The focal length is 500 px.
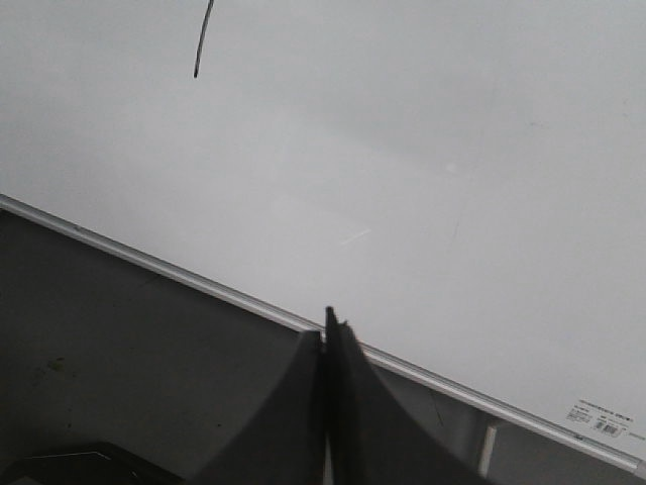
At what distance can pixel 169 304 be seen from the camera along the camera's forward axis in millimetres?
1211

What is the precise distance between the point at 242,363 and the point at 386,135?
2.958 ft

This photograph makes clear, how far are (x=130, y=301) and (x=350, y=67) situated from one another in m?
1.016

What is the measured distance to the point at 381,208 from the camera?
1.349 ft

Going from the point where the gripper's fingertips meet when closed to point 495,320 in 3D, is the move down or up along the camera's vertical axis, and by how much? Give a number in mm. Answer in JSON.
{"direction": "down", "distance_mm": 45}

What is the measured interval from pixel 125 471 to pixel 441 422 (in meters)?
0.667

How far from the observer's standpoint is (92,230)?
52.4 cm

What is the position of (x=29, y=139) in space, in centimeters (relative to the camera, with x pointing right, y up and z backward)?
(-28.3, 8.9, -49.0)

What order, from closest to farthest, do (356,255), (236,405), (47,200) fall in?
(356,255) < (47,200) < (236,405)

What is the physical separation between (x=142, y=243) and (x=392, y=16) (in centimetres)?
32.8

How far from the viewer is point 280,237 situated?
458 mm

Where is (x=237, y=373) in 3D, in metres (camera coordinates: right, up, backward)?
(-0.190, -0.329, -1.154)

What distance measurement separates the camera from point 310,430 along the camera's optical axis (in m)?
0.074

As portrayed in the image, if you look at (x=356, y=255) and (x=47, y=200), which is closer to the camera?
(x=356, y=255)

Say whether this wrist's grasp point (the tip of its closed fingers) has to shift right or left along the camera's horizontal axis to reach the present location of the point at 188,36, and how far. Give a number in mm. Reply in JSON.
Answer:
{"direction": "left", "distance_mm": 107}

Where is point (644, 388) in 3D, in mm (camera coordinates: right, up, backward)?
(267, -129, -411)

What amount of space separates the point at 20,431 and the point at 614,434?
1128 mm

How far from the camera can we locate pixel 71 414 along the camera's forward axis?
1097 millimetres

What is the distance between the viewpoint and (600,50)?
0.310 m

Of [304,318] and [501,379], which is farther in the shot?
[304,318]

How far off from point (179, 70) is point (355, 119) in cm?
15.3

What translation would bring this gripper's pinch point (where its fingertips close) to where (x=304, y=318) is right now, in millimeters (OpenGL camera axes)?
(-19, -55, -378)

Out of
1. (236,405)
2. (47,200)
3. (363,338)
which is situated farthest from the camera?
(236,405)

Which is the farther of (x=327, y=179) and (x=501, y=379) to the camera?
(x=501, y=379)

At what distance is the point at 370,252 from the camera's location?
0.434 meters

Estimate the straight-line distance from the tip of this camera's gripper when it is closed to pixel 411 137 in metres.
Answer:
0.285

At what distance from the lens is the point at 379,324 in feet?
1.540
